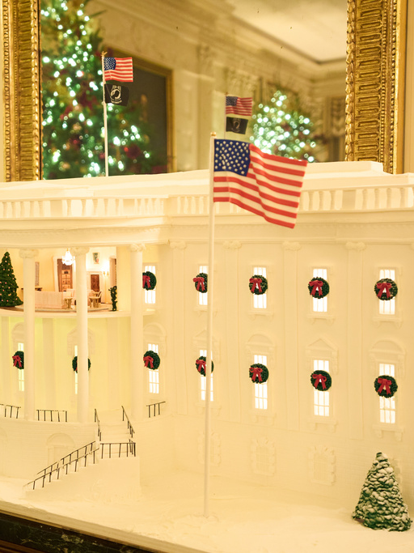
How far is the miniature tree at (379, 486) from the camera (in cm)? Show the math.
Edges: (382, 452), (382, 529)
True span ~ 12.3 cm
Span in the image = 529 - 452 = 77 px
Focal length ~ 800 px
Depth = focal length * true span / span in the image = 800 * 12.3 / 77 = 127.8 cm
